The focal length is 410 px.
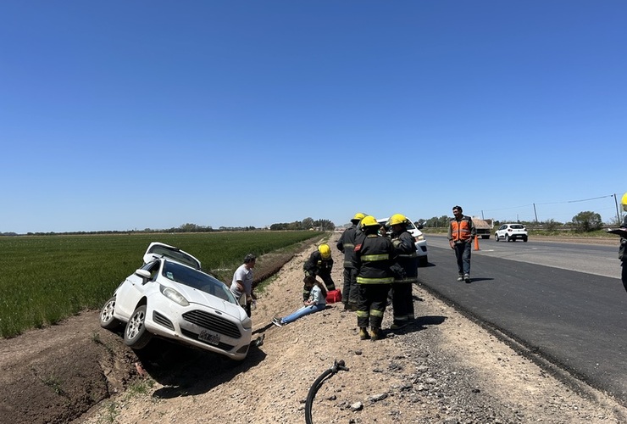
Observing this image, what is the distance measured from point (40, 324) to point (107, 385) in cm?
293

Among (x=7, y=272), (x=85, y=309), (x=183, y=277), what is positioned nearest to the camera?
(x=183, y=277)

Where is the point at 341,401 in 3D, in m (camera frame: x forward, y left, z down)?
(4.36, -0.29, 2.00)

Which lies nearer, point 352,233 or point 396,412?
point 396,412

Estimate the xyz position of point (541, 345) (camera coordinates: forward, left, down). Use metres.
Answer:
(5.68, -3.14, 1.84)

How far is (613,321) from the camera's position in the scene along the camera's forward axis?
21.9 feet

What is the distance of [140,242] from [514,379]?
60671 millimetres

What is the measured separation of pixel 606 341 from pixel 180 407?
20.3ft

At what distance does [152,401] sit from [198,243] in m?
47.9

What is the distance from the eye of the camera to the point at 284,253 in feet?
113

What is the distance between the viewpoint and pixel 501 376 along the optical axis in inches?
181

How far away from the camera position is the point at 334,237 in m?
78.4

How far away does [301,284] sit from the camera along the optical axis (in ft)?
49.8

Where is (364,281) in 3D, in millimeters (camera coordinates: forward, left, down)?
(6227, -773, 1054)

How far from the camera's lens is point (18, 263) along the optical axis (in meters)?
24.1

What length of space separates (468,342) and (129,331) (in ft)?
17.8

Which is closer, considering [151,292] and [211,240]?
[151,292]

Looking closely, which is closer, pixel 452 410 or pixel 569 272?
pixel 452 410

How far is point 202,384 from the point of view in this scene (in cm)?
712

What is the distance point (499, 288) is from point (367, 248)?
5.82 metres

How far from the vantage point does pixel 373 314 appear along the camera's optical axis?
626 cm

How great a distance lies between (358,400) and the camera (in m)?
4.32

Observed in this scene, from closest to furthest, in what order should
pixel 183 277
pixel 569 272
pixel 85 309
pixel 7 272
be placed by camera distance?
pixel 183 277 < pixel 85 309 < pixel 569 272 < pixel 7 272
